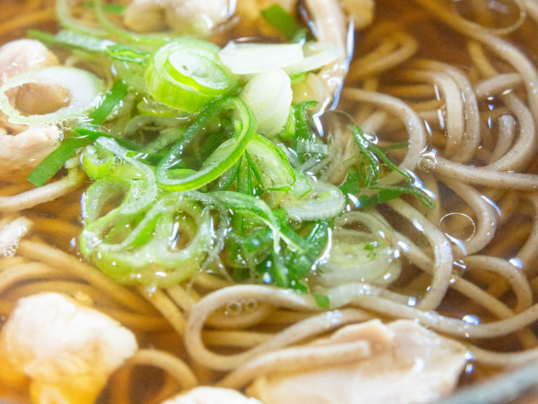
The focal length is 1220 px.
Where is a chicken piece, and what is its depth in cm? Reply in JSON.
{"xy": [367, 380], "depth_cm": 17.4}
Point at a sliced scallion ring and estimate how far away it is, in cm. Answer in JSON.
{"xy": [219, 156], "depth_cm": 19.1}
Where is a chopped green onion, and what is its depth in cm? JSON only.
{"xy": [153, 242], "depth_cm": 18.8}
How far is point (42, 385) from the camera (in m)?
0.177
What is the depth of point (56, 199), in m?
0.199
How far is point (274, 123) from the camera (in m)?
0.199
